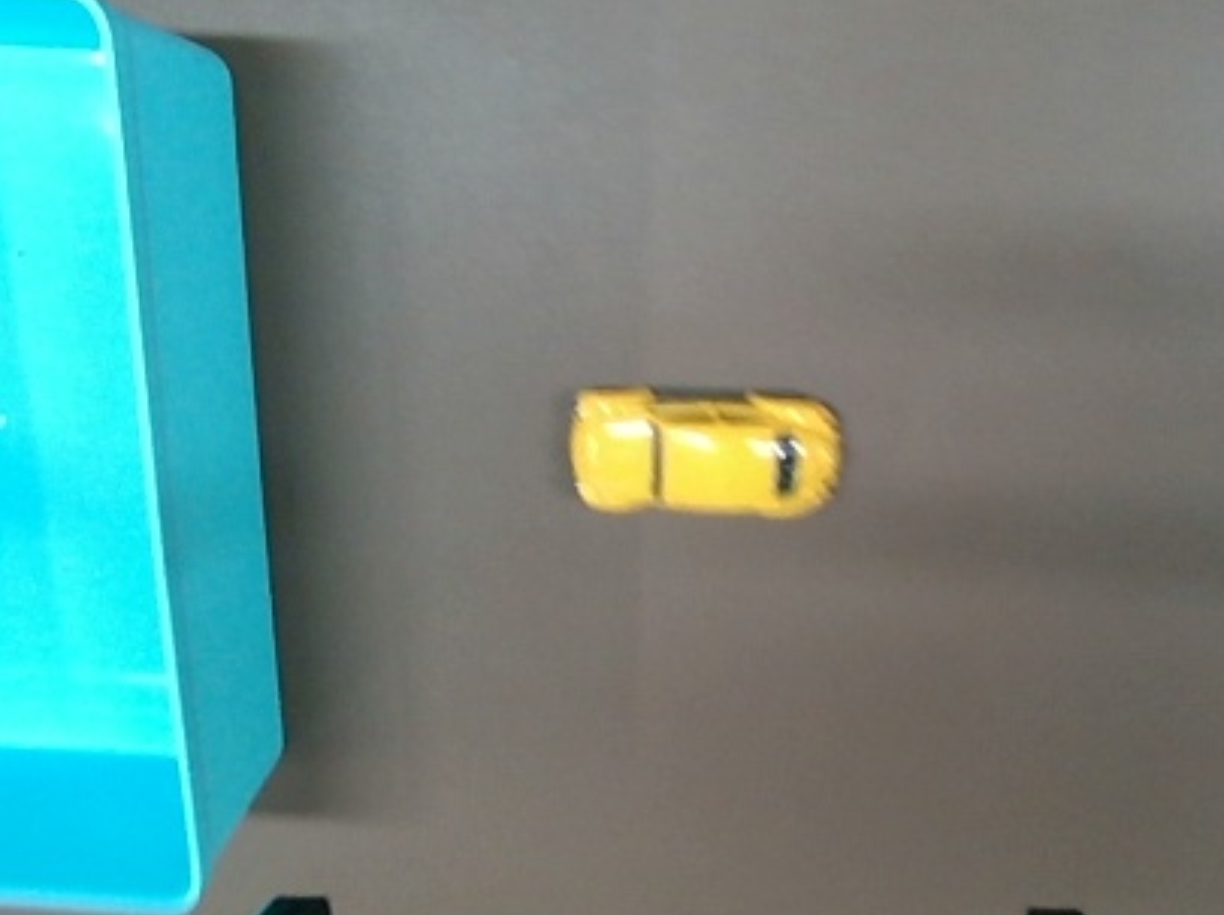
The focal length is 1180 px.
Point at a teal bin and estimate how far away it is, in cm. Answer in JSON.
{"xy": [28, 683], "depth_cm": 52.1}
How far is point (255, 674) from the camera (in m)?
0.49
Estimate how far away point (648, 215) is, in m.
0.45
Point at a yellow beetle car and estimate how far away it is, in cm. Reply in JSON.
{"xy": [645, 445], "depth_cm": 45.2}
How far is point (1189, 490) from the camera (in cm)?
48.0
